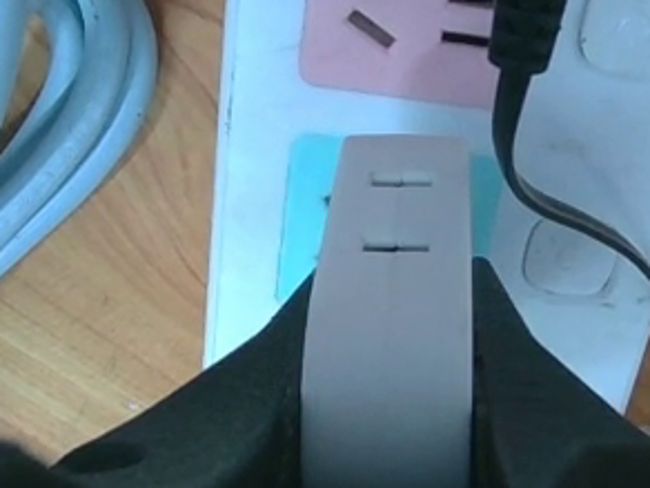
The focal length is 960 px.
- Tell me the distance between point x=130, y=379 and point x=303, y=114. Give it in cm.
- They're about 9.6 cm apart.
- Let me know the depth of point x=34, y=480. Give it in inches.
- It's roughly 1.6 in from the lens.
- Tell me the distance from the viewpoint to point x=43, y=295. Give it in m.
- Estimated at 0.209 m.
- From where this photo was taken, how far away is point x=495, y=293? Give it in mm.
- Its depth is about 123 mm.
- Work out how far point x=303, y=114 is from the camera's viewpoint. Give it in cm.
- About 14.8 cm from the camera.
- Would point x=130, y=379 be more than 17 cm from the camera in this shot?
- yes
